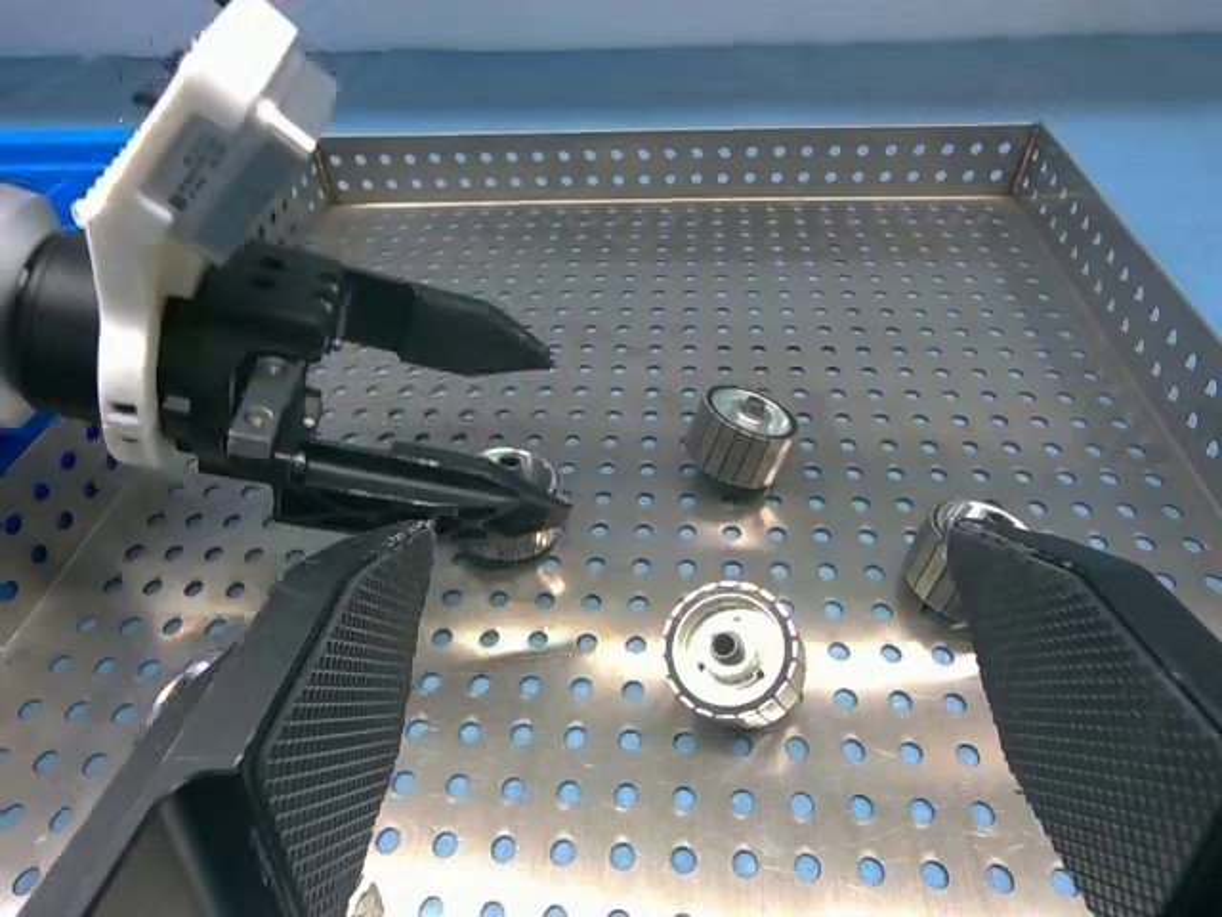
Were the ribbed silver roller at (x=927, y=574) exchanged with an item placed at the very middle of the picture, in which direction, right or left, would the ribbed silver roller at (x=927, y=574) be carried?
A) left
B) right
A) left
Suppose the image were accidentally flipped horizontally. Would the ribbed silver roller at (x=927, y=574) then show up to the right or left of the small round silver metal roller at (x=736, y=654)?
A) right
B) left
B) left
